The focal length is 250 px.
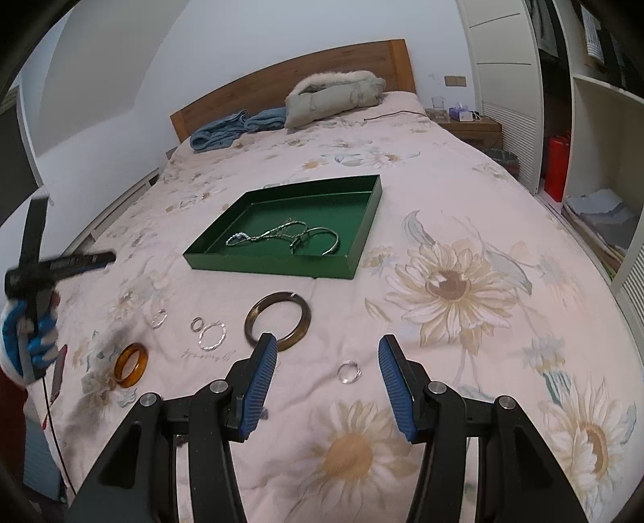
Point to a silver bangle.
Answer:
(328, 241)

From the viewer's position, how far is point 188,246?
46.6cm

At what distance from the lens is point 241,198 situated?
50.8 cm

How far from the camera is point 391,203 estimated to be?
0.374m

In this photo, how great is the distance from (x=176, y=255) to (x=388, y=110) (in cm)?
111.9

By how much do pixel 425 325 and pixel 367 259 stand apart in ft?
0.371

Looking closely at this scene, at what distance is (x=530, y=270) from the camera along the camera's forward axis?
208mm

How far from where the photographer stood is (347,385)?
0.625 feet

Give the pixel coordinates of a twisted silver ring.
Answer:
(212, 336)

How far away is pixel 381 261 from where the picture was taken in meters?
0.284

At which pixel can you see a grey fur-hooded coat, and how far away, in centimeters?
[334, 97], 100.5 centimeters

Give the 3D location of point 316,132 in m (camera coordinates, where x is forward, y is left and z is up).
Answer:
(0.998, 0.049, 0.642)

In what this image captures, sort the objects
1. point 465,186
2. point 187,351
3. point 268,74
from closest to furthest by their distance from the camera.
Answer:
point 187,351, point 465,186, point 268,74

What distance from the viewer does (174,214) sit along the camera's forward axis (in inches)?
26.77

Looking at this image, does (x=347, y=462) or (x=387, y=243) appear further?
(x=387, y=243)

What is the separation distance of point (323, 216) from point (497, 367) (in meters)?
0.333

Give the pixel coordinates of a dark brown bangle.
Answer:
(278, 321)

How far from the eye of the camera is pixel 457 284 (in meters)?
0.228

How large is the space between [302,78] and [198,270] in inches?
62.47

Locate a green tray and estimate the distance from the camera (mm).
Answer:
(364, 237), 316 mm

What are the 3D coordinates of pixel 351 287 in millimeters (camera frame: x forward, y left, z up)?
(270, -26, -14)

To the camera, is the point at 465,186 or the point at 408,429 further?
the point at 465,186

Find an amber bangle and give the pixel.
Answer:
[131,364]
